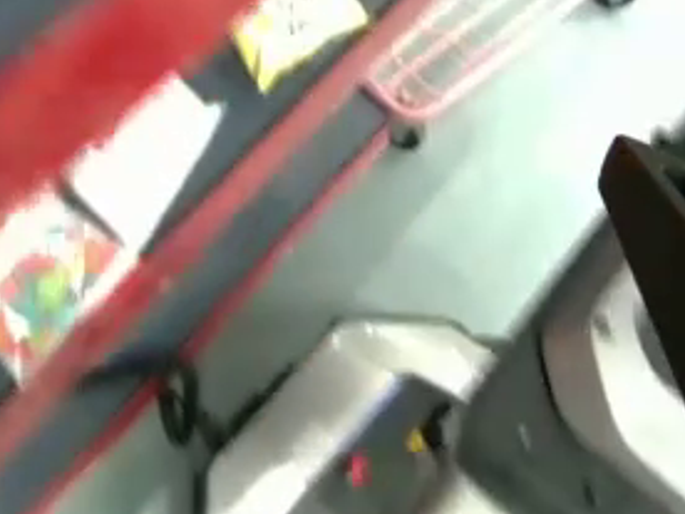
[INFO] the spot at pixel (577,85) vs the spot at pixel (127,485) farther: The spot at pixel (577,85)
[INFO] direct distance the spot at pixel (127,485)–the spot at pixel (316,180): 0.47 meters
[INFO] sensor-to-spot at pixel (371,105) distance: 1.20 meters
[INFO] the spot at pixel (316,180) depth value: 1.13 meters
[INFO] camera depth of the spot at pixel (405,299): 1.21 meters
